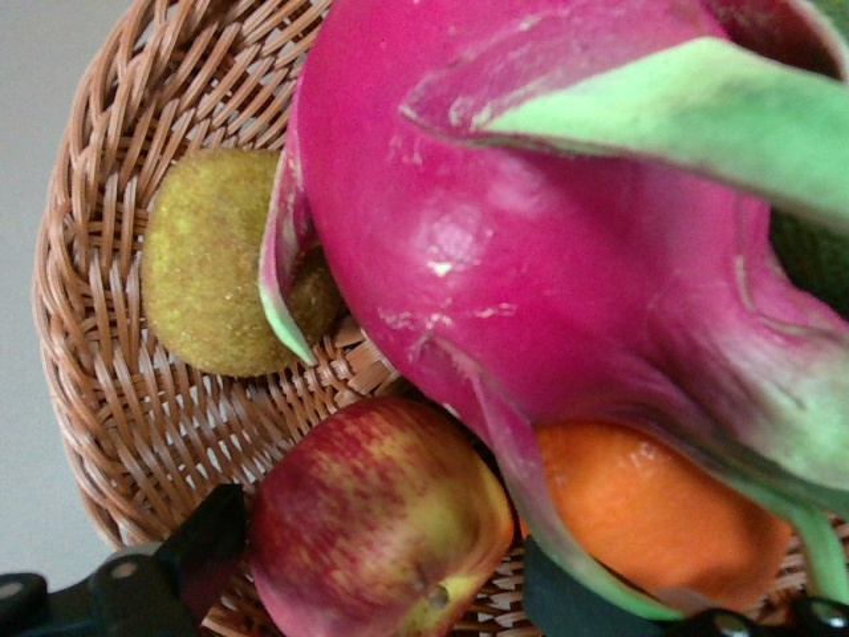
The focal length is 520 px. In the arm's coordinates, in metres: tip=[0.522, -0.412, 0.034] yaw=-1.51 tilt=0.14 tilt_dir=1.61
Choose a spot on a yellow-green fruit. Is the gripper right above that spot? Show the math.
Yellow-green fruit: pixel (204, 312)
Spot straight below the gripper: (396, 518)
Gap right in the picture ≈ -0.045 m
Gap up in the picture ≈ 0.069 m
Picture right, in the arm's axes = (cos(yaw), sin(yaw)) = (cos(-1.51), sin(-1.51)) = (0.061, -0.998)
Picture up, in the arm's axes = (-sin(yaw), cos(yaw)) = (0.998, 0.061)
Move = gap right · picture right + gap up · picture up = -0.045 · (0.061, -0.998) + 0.069 · (0.998, 0.061) = (0.066, 0.049) m
Target = tip + move = (0.522, -0.412) + (0.066, 0.049) = (0.588, -0.363) m
Length of the move = √(0.066² + 0.049²) = 0.082 m
Lined up (within 0.02 m)? 0.082 ≥ 0.02, so no
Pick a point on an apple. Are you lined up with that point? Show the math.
Apple: pixel (381, 530)
Spot straight below the gripper: (396, 518)
Gap right in the picture ≈ 0.006 m (measured parallel to the ground, though from here the point appears left of the landing spot)
Gap up in the picture ≈ 0.018 m (measured parallel to the ground, though from here the point appears below the landing spot)
Picture right, in the arm's axes = (cos(yaw), sin(yaw)) = (cos(-1.51), sin(-1.51)) = (0.061, -0.998)
Picture up, in the arm's axes = (-sin(yaw), cos(yaw)) = (0.998, 0.061)
Move = gap right · picture right + gap up · picture up = 0.006 · (0.061, -0.998) + 0.018 · (0.998, 0.061) = (0.018, -0.005) m
Target = tip + move = (0.522, -0.412) + (0.018, -0.005) = (0.540, -0.417) m
Length of the move = √(0.018² + (-0.005)²) = 0.019 m
Lined up (within 0.02 m)? 0.019 < 0.02, so yes
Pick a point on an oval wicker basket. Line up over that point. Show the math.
Oval wicker basket: pixel (190, 73)
Spot straight below the gripper: (396, 518)
Gap right in the picture ≈ -0.052 m
Gap up in the picture ≈ 0.134 m
Picture right, in the arm's axes = (cos(yaw), sin(yaw)) = (cos(-1.51), sin(-1.51)) = (0.061, -0.998)
Picture up, in the arm's axes = (-sin(yaw), cos(yaw)) = (0.998, 0.061)
Move = gap right · picture right + gap up · picture up = -0.052 · (0.061, -0.998) + 0.134 · (0.998, 0.061) = (0.131, 0.060) m
Target = tip + move = (0.522, -0.412) + (0.131, 0.060) = (0.653, -0.352) m
Length of the move = √(0.131² + 0.060²) = 0.144 m
Lined up already (within 0.02 m)? 0.144 ≥ 0.02, so no
